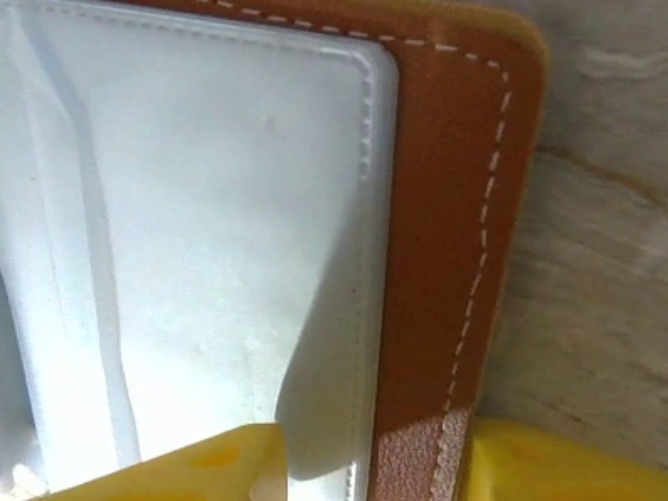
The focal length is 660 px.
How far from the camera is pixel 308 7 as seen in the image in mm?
64

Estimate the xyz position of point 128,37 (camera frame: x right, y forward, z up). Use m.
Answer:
(-0.023, 0.072, 0.024)

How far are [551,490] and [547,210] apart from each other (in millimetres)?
30

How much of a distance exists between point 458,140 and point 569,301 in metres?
0.027

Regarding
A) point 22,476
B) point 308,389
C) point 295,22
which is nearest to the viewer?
point 295,22

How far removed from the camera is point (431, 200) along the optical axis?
2.69 inches

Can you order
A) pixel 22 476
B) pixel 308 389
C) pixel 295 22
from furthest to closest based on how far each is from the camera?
pixel 22 476 > pixel 308 389 > pixel 295 22

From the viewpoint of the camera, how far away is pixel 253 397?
3.64 inches

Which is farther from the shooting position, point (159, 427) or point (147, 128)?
point (159, 427)

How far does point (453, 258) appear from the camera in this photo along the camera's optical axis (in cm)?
7.1

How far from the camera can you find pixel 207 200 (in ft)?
0.257

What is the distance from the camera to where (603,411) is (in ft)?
0.274

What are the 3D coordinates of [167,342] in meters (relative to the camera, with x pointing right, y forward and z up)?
(-0.023, 0.094, -0.013)

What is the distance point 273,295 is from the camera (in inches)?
3.20

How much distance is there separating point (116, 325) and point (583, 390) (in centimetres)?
6.5

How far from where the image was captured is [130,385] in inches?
4.06

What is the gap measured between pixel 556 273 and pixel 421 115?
0.090 feet

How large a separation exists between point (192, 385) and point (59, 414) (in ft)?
0.114

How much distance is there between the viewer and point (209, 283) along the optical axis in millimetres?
85

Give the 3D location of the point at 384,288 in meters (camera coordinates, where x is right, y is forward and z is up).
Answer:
(0.006, 0.075, -0.004)

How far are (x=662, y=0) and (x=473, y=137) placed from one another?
0.022m
